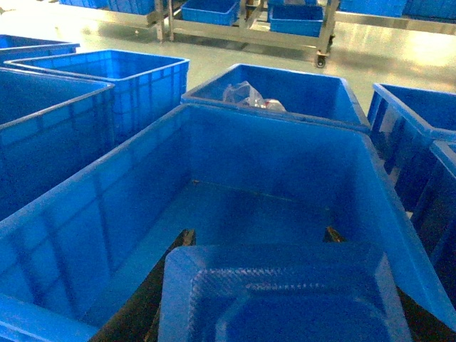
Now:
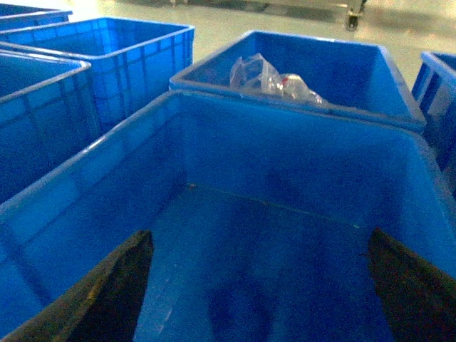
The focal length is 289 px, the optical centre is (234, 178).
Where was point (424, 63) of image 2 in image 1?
[375, 92]
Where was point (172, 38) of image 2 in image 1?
[172, 67]
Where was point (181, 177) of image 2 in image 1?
[187, 173]
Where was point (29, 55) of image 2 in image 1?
[59, 77]
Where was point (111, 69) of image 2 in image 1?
[127, 90]
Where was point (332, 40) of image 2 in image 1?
[303, 73]
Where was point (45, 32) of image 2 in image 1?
[62, 60]
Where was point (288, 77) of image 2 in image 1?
[269, 101]
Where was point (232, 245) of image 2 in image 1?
[231, 221]
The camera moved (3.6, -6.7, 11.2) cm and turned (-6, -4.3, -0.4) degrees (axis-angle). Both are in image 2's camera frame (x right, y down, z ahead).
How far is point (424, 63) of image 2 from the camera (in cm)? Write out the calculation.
In image 1: (375, 92)
Lens distortion: small
With the camera's turn undone = (375, 92) rotated by (6, 4.3, 0.4) degrees = (410, 55)
Shift in x = 410 − 424 = -14 px
Pixels from centre = 410 − 234 = 176 px
Depth = (focal length × move right − pixels from centre × move ahead) / shift = (289 × 3.6 − 176 × 11.2) / (-14) = (1040.4 − 1971.2) / (-14) = -930.8 / (-14) = 66.5 cm
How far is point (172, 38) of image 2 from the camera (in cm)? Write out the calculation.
In image 1: (172, 67)
Lens distortion: small
With the camera's turn undone = (172, 67) rotated by (6, 4.3, 0.4) degrees = (193, 32)
Shift in x = 193 − 172 = 21 px
Pixels from centre = 193 − 234 = -41 px
Depth = (focal length × move right − pixels from centre × move ahead) / shift = (289 × 3.6 − (-41) × 11.2) / 21 = (1040.4 − (-459.2)) / 21 = 1499.6 / 21 = 71.4 cm
